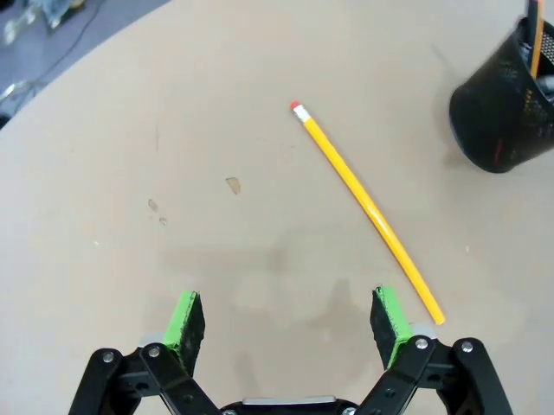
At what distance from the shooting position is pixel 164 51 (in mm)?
225

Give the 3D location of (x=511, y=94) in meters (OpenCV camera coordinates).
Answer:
(0.134, -0.067, 0.134)

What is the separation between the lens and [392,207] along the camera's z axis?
0.668 feet

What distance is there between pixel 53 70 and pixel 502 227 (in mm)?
1862

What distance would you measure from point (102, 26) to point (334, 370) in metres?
1.80

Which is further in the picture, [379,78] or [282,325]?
[379,78]

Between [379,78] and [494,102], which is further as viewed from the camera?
[379,78]

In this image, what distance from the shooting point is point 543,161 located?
0.674 ft

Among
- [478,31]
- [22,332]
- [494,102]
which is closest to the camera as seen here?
[494,102]

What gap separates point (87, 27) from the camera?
1.27m

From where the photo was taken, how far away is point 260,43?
223mm

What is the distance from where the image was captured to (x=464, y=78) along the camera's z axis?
0.710 ft

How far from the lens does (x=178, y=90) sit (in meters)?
0.22

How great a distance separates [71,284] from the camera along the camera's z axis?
20.2 cm

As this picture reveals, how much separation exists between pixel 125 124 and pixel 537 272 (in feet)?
1.16

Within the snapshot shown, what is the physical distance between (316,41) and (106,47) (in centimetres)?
18.7

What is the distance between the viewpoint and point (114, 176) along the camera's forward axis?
0.21 metres

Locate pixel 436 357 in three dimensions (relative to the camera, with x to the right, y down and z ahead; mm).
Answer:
(53, 48, 87)

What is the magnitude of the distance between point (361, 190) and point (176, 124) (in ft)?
0.46

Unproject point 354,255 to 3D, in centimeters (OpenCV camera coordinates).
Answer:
(5.1, 2.9, 20.0)

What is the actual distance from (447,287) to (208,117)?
0.21 meters

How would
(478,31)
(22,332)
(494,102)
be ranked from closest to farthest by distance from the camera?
(494,102) < (22,332) < (478,31)

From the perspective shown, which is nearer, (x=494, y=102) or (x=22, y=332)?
(x=494, y=102)
